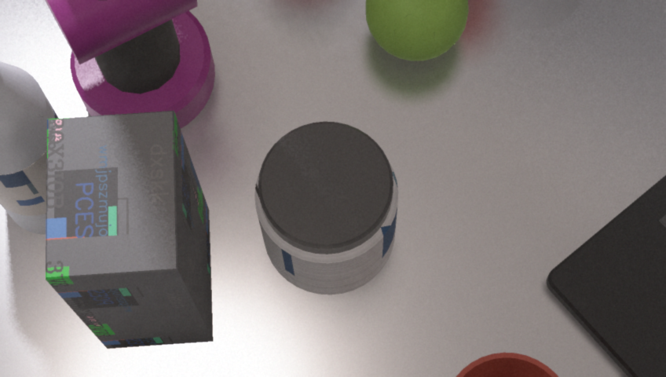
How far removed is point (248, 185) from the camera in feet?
2.762

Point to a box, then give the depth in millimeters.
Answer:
[128,229], 654 millimeters

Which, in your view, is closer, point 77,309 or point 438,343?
point 77,309

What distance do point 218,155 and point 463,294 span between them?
0.188m

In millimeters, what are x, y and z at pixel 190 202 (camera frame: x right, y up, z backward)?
(-82, -8, -727)

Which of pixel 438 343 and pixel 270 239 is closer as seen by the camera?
pixel 270 239

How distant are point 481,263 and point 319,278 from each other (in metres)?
0.116

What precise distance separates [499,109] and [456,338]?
162 millimetres

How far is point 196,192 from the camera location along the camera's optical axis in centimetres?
76.5

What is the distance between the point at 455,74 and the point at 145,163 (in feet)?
0.914

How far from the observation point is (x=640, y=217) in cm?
81.7

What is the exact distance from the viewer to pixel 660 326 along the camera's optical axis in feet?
2.599

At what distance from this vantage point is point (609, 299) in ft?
2.620

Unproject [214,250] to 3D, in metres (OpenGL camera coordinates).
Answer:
(-0.078, -0.040, -0.827)

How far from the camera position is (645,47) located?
2.854 feet

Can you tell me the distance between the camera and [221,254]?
2.710 ft

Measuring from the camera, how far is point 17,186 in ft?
2.443

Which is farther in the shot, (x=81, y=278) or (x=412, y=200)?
(x=412, y=200)
